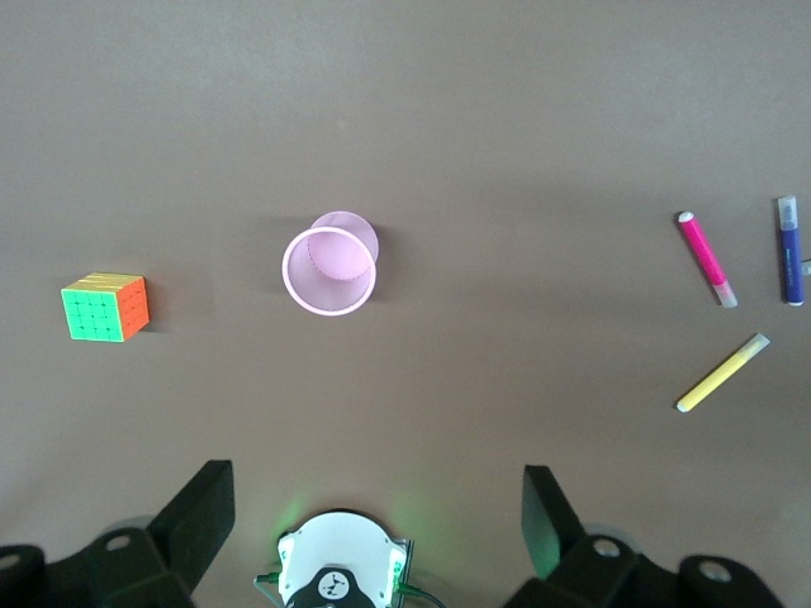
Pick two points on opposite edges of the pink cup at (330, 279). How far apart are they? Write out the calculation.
Physical size ≈ 11.1 cm
Endpoints: (330, 213), (330, 316)
Size in the image = 316 - 213 = 103 px
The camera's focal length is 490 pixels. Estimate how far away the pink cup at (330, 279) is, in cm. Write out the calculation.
Depth = focal length × physical size / size in the image = 490 × 11.1 / 103 = 52.8 cm
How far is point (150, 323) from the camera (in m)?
0.599
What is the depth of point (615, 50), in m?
0.480
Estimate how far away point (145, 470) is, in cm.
68.1
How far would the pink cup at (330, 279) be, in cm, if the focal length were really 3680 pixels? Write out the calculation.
Depth = focal length × physical size / size in the image = 3680 × 11.1 / 103 = 396.6 cm
